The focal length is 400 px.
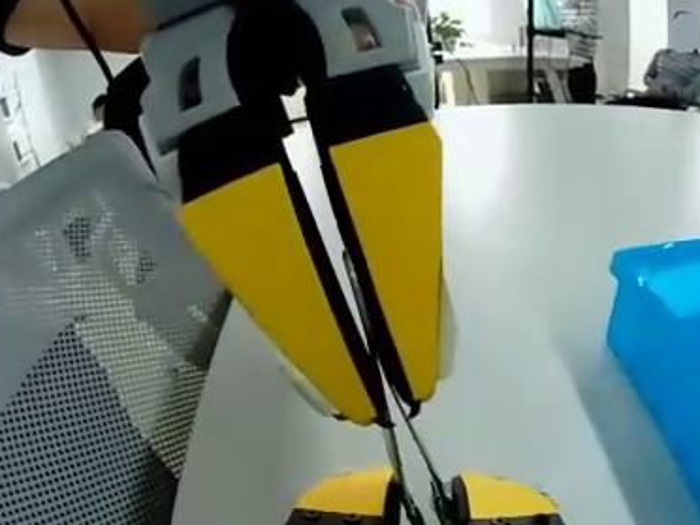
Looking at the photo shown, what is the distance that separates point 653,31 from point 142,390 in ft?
15.180

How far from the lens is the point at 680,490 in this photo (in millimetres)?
99

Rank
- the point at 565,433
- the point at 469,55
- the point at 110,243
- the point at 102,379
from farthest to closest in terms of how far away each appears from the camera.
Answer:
the point at 469,55 > the point at 110,243 > the point at 102,379 > the point at 565,433

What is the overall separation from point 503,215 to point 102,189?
0.312 meters

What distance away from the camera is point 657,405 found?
12.6cm

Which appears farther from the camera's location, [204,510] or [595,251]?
[595,251]

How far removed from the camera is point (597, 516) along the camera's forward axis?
0.106 m

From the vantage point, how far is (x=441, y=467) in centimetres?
14.5

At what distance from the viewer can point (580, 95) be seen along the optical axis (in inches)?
80.89

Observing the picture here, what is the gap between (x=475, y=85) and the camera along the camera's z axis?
268.6 cm

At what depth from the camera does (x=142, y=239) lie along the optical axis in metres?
0.254

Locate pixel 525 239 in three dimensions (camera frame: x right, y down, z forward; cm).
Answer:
(13.0, -1.8, 27.6)

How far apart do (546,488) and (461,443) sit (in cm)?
4.2

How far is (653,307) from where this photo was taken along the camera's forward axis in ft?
0.420

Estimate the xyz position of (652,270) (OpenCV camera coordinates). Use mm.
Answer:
(147, 1, 155)

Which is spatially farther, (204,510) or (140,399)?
(140,399)

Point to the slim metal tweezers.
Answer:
(396, 452)

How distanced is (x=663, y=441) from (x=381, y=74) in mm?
179
